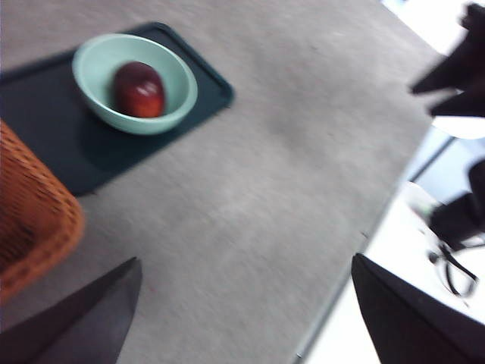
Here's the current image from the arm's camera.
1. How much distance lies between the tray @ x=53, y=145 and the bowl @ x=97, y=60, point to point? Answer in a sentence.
I get 4.1 inches.
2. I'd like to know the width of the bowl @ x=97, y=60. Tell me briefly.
roughly 4.9 inches
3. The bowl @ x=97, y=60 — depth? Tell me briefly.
Roughly 14.8 inches from the viewpoint.
